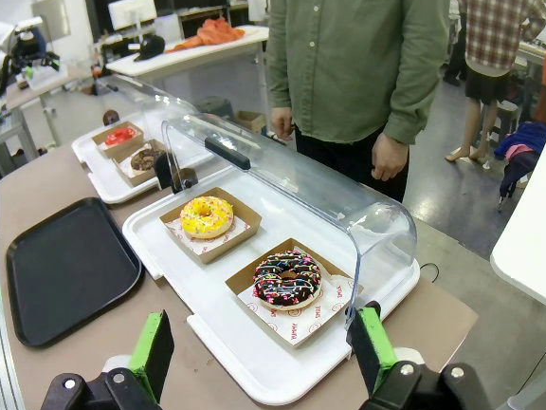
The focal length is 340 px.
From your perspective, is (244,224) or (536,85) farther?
(536,85)

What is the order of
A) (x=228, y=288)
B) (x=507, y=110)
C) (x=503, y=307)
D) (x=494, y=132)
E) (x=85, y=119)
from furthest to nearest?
(x=85, y=119) > (x=494, y=132) > (x=507, y=110) > (x=503, y=307) > (x=228, y=288)

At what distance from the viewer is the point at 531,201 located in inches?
23.02

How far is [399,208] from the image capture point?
15.12 inches

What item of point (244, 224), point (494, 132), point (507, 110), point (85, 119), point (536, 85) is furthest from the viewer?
point (85, 119)

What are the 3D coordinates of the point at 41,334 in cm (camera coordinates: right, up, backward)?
(-38.0, -20.8, -44.2)

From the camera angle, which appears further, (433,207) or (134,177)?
(433,207)

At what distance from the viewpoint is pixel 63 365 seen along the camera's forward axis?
397 millimetres

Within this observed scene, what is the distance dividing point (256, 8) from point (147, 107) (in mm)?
4527

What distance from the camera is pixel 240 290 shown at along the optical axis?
0.47 m

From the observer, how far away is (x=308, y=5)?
2.208 ft

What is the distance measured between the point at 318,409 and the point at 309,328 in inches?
4.22

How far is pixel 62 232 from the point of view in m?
0.65

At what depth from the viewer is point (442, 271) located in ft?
4.53

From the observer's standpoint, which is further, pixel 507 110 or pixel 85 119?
pixel 85 119

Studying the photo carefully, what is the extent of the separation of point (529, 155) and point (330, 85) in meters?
1.32

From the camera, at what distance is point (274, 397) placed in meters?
0.34

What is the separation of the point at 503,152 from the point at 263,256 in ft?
5.51

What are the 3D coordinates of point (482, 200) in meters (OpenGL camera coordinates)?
(1.213, 0.028, -1.733)

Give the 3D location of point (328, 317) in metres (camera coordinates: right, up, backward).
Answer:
(0.070, -0.144, -0.420)

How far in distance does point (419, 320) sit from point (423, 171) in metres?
1.81

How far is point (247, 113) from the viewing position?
2888 millimetres

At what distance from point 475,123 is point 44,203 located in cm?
225.4
